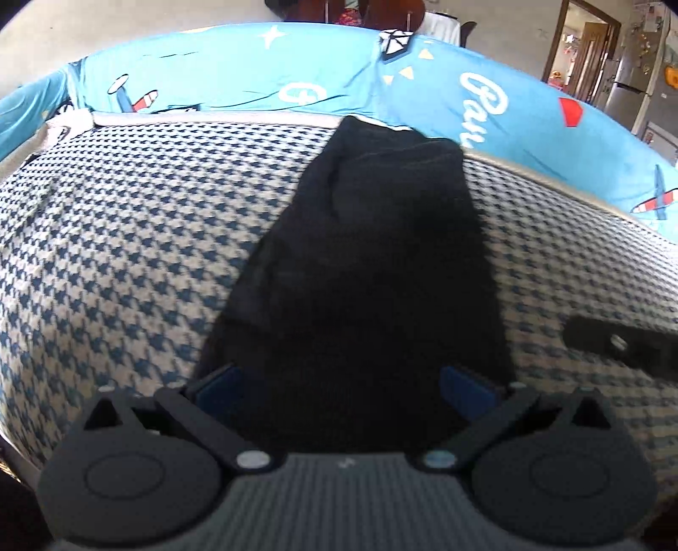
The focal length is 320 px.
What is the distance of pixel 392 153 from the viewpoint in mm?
343

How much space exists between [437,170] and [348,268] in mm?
183

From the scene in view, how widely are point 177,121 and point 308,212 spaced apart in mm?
386

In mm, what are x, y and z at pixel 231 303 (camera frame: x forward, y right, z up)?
(210, -80, -8)

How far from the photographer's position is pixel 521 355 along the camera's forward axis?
21.6 centimetres

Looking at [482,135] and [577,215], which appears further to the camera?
[482,135]

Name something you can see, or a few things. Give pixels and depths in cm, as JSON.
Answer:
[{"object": "houndstooth-patterned bed cover", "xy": [127, 254], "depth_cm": 23.9}, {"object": "blue printed bedding", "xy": [254, 72], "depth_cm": 42.4}]

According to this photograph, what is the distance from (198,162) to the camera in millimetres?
349

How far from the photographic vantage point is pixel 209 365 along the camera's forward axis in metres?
0.18

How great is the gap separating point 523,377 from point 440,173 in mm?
235

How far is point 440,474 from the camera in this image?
0.06 m

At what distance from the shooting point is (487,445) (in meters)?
0.06

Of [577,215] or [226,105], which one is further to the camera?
[226,105]

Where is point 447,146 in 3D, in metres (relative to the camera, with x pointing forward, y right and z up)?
(0.378, 0.137, 0.197)

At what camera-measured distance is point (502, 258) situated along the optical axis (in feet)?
0.96

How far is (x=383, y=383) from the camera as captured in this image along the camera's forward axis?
0.19 m

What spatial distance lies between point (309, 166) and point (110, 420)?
0.922ft

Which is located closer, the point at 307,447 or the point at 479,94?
the point at 307,447
